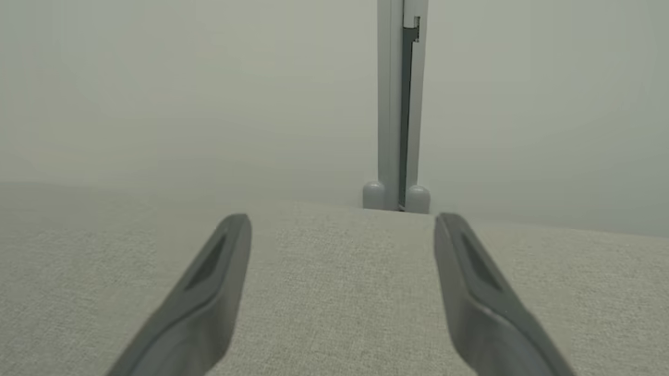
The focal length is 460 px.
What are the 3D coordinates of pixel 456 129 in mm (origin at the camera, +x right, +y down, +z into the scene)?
(185, -89, 695)

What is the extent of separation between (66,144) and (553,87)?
2.902 ft

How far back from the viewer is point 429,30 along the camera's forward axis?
642 millimetres

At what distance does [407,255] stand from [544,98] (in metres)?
0.409

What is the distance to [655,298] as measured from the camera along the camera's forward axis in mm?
312

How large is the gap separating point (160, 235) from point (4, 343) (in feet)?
0.470

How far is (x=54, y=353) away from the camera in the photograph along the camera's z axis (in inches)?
10.77

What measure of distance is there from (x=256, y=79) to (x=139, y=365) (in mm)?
713

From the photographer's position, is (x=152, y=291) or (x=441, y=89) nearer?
(x=152, y=291)

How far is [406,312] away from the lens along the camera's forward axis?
299 millimetres

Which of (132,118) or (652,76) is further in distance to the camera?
(132,118)

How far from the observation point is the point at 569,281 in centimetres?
33.2

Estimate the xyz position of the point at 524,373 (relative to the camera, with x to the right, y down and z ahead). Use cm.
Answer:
(2.9, 2.8, 6.9)

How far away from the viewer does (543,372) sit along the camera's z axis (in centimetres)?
6.8

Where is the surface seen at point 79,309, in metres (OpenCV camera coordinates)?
(-0.174, 0.083, 0.309)

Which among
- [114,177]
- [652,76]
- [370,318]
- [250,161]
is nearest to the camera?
[370,318]

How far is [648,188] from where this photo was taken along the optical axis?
0.658m

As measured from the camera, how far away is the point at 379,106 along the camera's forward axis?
0.714 meters

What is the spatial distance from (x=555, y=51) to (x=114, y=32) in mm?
695

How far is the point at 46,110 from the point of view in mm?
877

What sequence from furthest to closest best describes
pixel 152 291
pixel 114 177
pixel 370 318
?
1. pixel 114 177
2. pixel 152 291
3. pixel 370 318

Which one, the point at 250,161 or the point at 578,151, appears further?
the point at 250,161

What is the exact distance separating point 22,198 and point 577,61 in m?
0.705
